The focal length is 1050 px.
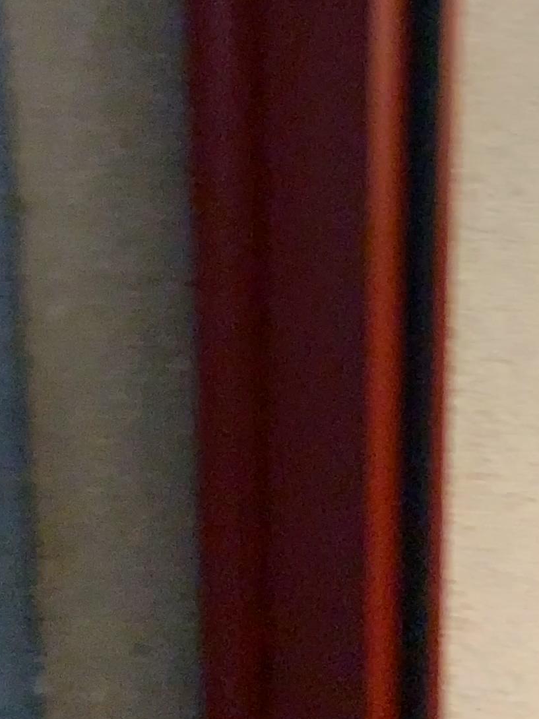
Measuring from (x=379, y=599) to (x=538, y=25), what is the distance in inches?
14.3

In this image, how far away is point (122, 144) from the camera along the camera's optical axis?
0.45 meters

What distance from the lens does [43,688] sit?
54 cm

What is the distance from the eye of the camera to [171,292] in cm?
49

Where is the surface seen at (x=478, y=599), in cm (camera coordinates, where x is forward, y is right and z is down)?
(73, 14, 16)

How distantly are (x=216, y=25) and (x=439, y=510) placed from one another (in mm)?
262

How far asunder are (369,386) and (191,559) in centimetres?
13

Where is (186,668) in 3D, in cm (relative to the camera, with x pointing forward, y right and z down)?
(56, -4, 16)

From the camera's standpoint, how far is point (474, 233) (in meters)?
0.60

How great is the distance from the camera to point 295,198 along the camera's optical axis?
0.48 m

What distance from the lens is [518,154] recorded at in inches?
25.5

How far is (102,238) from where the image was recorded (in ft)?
1.50

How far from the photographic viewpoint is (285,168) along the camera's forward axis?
482 mm

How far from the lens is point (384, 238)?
50cm

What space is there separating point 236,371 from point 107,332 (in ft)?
0.27

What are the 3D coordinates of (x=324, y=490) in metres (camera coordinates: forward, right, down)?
(0.53, 0.03, 0.07)
